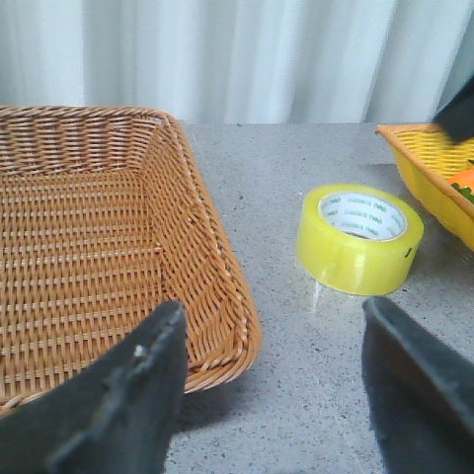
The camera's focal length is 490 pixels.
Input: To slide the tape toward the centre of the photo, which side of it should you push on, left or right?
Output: right
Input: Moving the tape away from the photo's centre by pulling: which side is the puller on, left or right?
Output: right
